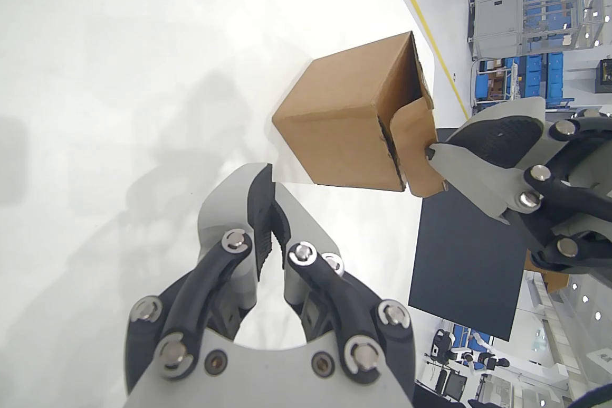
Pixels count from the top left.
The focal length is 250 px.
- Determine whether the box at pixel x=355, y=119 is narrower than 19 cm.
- Yes.
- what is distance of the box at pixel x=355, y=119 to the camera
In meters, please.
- 0.148 m.
